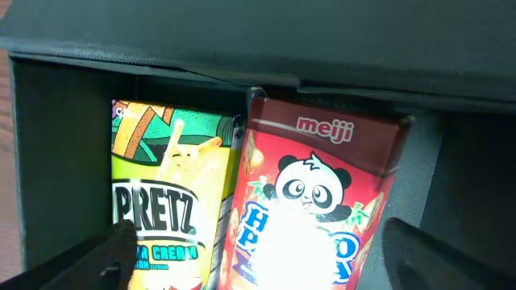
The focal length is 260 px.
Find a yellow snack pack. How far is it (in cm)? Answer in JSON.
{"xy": [172, 154], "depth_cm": 14.5}
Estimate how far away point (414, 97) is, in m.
0.083
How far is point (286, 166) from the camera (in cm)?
11.7
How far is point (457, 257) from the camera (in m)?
0.066
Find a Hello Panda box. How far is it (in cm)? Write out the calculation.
Location: (321, 153)
Edges: (236, 188), (379, 215)
Apparent size = sqrt((379 - 236)^2 + (215 - 188)^2) = 146 px
Actual size: about 6.7 cm
Depth = focal length * actual size / apparent size = 260 * 6.7 / 146 = 11.9 cm
